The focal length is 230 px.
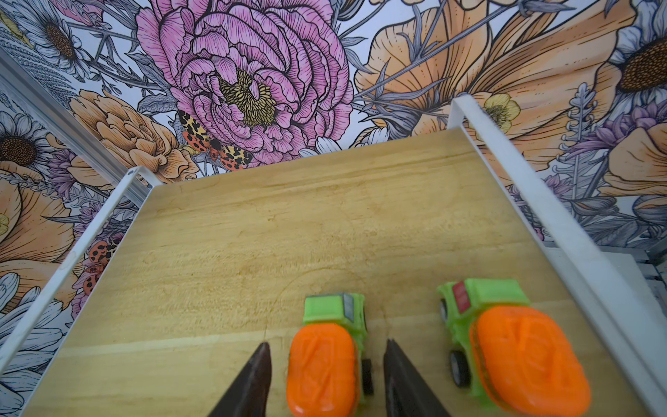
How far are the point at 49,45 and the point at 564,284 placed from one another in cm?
73.9

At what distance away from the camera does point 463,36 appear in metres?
0.271

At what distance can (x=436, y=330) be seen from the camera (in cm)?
11.2

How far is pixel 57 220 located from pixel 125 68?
39.6 centimetres

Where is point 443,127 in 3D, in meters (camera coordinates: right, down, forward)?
(0.177, -0.131, 0.354)

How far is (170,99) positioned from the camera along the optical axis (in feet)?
1.439

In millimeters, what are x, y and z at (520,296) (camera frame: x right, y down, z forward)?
(72, 27, 87)

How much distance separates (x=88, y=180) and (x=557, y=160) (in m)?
0.983

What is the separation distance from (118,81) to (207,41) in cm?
23.0

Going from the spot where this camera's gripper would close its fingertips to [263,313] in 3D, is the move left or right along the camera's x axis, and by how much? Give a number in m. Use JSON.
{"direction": "left", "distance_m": 0.035}

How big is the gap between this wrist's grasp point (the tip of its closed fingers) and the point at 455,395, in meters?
0.057

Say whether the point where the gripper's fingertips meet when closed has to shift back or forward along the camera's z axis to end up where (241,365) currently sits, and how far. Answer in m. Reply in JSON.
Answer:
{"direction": "forward", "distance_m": 0.026}

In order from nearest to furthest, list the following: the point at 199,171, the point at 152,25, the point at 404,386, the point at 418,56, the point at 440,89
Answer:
1. the point at 404,386
2. the point at 418,56
3. the point at 440,89
4. the point at 152,25
5. the point at 199,171

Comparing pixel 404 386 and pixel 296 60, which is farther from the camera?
pixel 296 60

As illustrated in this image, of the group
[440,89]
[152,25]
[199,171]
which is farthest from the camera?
[199,171]

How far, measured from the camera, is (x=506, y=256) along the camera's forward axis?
12.5 cm

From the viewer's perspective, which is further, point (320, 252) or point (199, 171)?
point (199, 171)

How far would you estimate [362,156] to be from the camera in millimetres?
197

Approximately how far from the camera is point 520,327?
7.5 centimetres

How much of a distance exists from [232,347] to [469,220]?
15.3cm

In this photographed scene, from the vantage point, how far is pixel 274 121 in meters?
0.420

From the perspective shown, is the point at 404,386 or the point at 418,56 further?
the point at 418,56

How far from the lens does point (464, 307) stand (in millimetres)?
94

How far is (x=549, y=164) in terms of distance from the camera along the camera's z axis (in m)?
0.358

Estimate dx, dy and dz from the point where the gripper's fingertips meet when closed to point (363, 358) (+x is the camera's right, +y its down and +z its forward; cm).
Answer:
(1.8, 1.1, 1.7)

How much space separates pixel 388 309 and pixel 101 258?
82.4 centimetres

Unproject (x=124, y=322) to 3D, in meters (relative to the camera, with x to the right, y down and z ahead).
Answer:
(-0.130, 0.061, 0.149)
